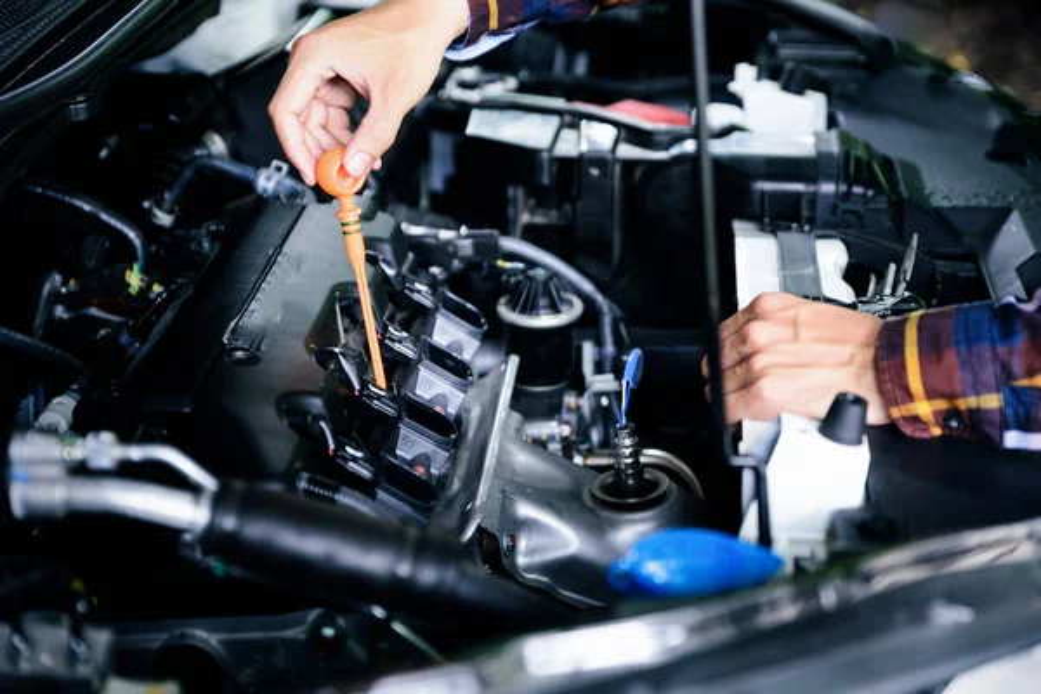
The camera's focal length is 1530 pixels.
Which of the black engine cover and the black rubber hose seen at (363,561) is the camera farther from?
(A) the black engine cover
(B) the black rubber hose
A
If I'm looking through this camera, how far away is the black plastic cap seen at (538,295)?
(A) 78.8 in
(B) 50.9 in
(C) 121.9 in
B
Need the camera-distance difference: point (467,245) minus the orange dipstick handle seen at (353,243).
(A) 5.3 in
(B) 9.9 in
B
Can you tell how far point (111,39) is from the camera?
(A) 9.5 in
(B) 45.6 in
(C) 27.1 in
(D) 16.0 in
B
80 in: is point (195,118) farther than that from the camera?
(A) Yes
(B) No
B
